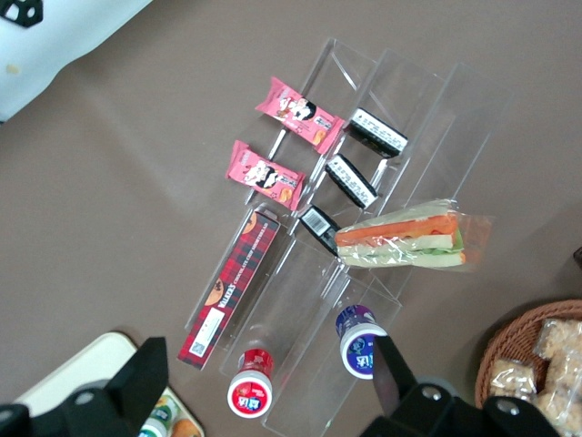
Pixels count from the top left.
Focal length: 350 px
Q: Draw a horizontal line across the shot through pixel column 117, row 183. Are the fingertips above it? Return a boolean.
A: False
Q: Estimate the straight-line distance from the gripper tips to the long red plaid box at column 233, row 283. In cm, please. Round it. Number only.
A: 34
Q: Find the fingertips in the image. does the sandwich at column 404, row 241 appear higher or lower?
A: Higher
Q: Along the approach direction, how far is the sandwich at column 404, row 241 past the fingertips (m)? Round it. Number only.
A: 0.21
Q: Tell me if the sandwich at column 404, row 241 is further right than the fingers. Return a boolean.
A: True
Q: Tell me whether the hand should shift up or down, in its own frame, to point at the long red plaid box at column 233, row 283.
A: down
